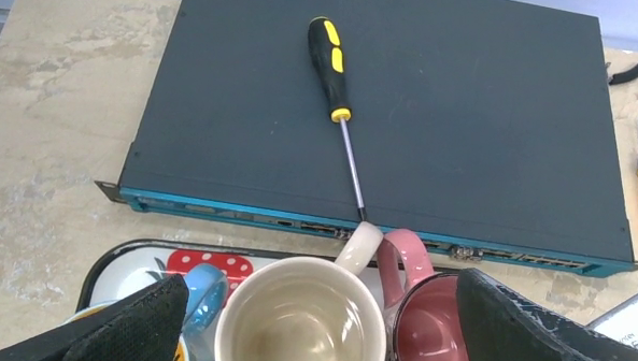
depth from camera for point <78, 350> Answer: It's roughly 8.7 cm from the lens.
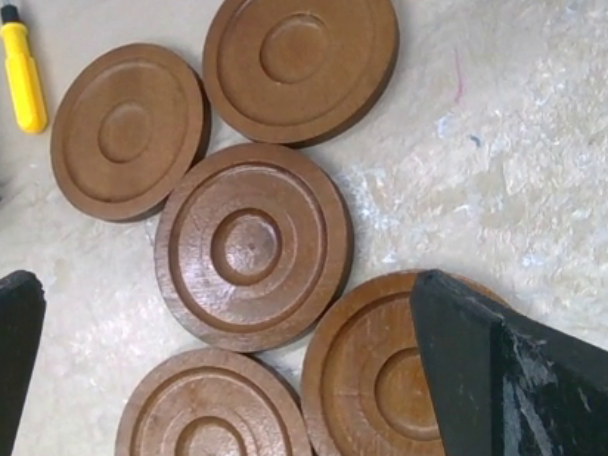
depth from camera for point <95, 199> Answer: It's roughly 36.9 cm from the lens.
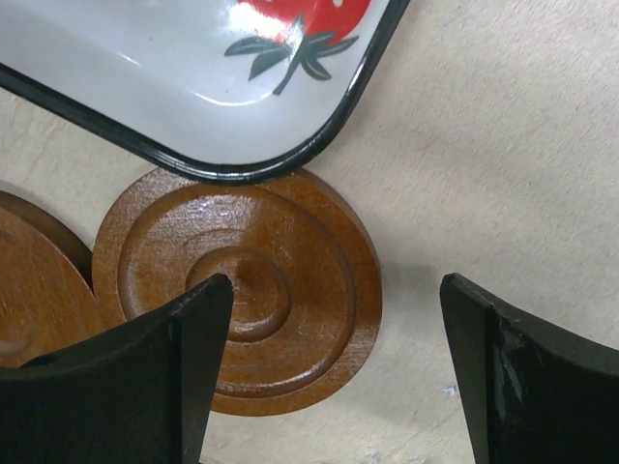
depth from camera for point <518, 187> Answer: It's roughly 14.1 cm from the lens.
